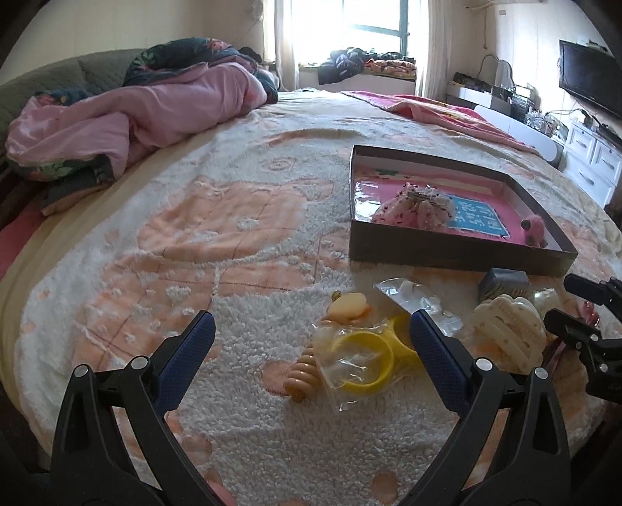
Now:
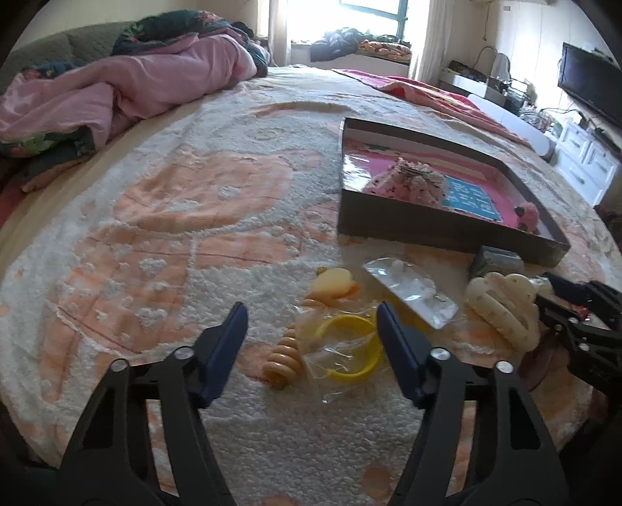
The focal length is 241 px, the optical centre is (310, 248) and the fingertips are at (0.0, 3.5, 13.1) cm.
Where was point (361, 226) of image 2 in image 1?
[372, 253]
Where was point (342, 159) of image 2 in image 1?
[352, 187]
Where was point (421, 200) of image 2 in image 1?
[428, 224]
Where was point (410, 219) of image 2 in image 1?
[416, 244]
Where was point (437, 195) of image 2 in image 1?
[443, 218]
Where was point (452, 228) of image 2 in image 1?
[459, 250]
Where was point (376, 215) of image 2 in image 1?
[385, 242]
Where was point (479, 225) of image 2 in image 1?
[486, 244]
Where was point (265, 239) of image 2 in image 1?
[283, 268]
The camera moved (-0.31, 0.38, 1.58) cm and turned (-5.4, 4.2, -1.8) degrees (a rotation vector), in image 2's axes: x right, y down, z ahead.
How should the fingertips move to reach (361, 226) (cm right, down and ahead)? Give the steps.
Same point in image 1: (372, 253)
Lens distortion: small
With the camera's turn undone = (372, 253) rotated by (5.4, -4.2, 1.8) degrees = (354, 232)
Shift in x = 354 - 361 = -7 px, too small to triangulate
Estimated depth ≈ 18.7 cm
Right of the camera = (x - centre x) * depth / focal length = (361 - 310) * 18.7 / 241 = 4.0 cm
Down from the camera = (y - centre y) * depth / focal length = (226 - 248) * 18.7 / 241 = -1.7 cm
From the fingertips = (right, down, depth) - fingertips = (4.0, -1.7, 18.7) - (0.0, 3.5, 13.1) = (4.0, -5.2, 5.6) cm
Between the fingers? no
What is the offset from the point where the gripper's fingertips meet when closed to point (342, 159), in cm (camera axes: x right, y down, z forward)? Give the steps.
Same point in image 1: (352, 187)
Lens distortion: small
With the camera's turn undone = (352, 187) rotated by (5.4, -4.2, 1.8) degrees = (337, 164)
Shift in x = 337 - 342 = -5 px, too small to triangulate
Estimated depth ≈ 21.7 cm
Right of the camera ≈ 3.1 cm
Down from the camera ≈ -8.4 cm
From the fingertips = (right, down, depth) - fingertips = (3.1, -8.4, 21.7) - (0.0, 3.5, 13.1) = (3.1, -11.9, 8.6) cm
Between the fingers? no
